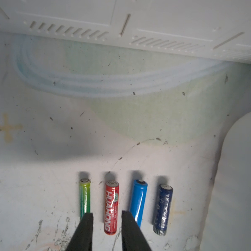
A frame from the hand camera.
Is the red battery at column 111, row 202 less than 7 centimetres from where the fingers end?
yes
